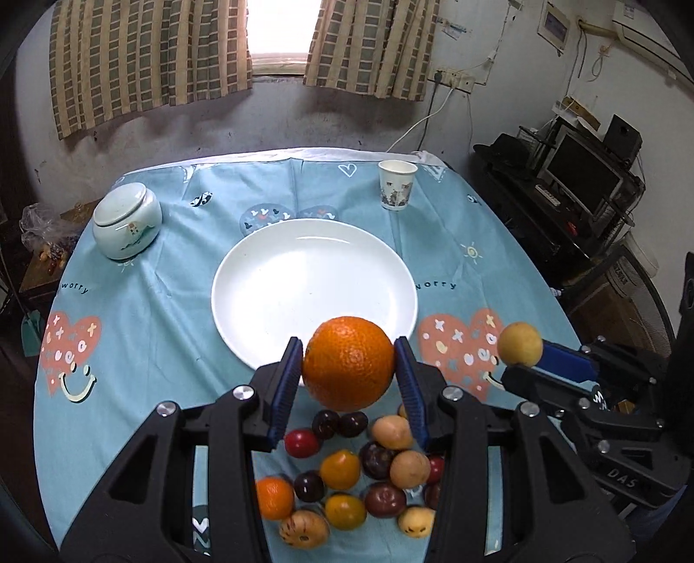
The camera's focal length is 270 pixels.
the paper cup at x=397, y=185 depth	452 mm
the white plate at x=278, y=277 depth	351 mm
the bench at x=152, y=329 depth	268 mm
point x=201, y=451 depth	197 mm
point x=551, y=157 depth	1062 mm
